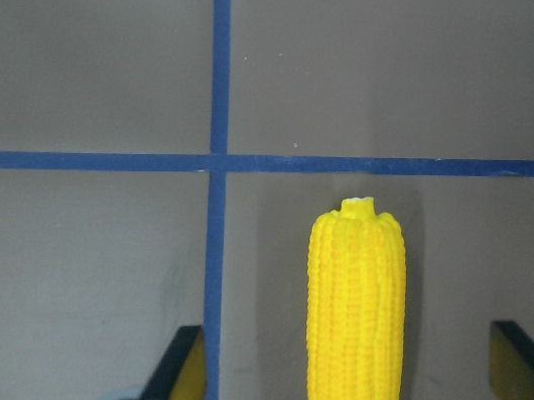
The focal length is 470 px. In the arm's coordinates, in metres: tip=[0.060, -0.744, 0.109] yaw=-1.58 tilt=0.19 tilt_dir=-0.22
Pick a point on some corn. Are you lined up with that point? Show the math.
Corn: at (358, 252)
Going straight down, the gripper lands at: (329, 295)
Offset right in the image ≈ 0.014 m
Offset up in the image ≈ 0.021 m
Image right, in the arm's axes = (cos(yaw), sin(yaw)) = (cos(-1.58), sin(-1.58)) = (-0.009, -1.000)
Image up, in the arm's axes = (-sin(yaw), cos(yaw)) = (1.000, -0.009)
Move = offset right × image right + offset up × image up = 0.014 × (-0.009, -1.000) + 0.021 × (1.000, -0.009) = (0.021, -0.014) m
Target = tip + move = (0.060, -0.744) + (0.021, -0.014) = (0.081, -0.758) m
Length of the move = √(0.021² + (-0.014)²) = 0.025 m
Lined up (within 0.02 m)? 0.025 ≥ 0.02, so no
